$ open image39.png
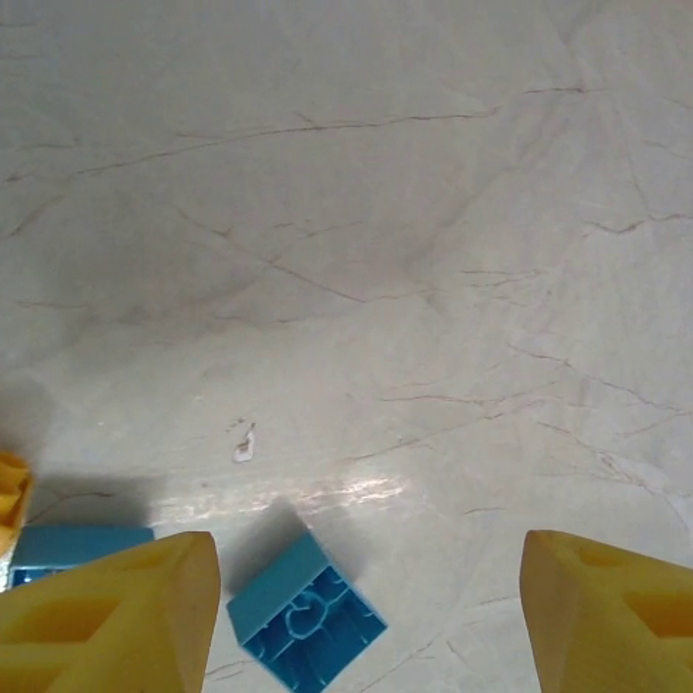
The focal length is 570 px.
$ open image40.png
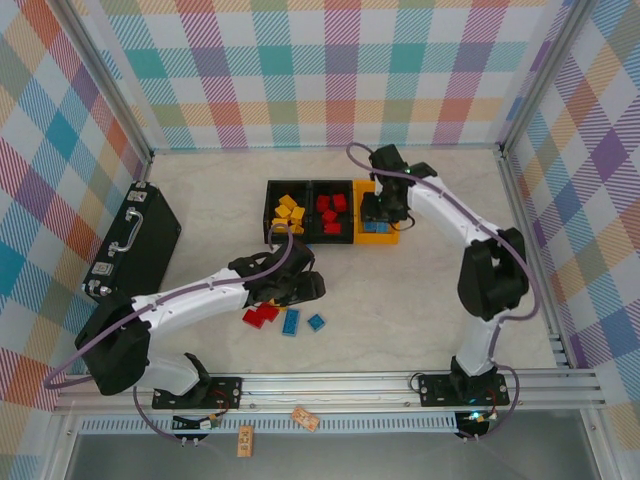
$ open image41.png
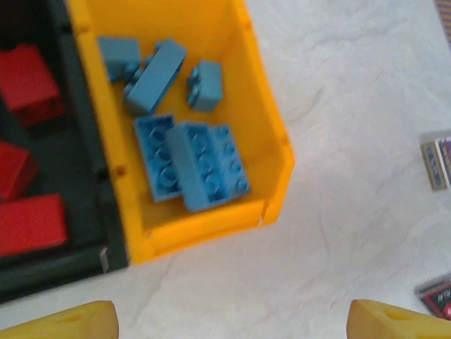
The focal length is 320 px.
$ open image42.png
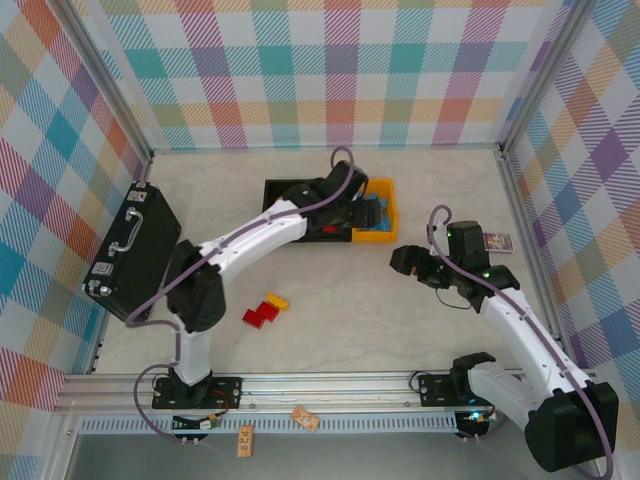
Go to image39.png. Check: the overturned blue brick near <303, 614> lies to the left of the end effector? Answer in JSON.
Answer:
{"estimate": true}
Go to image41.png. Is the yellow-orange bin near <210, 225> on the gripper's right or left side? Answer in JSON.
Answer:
{"estimate": "left"}
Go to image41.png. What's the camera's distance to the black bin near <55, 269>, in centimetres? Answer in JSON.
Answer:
{"estimate_cm": 19.1}
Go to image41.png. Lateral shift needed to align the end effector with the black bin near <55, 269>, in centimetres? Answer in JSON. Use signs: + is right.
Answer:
{"right_cm": -10.5}
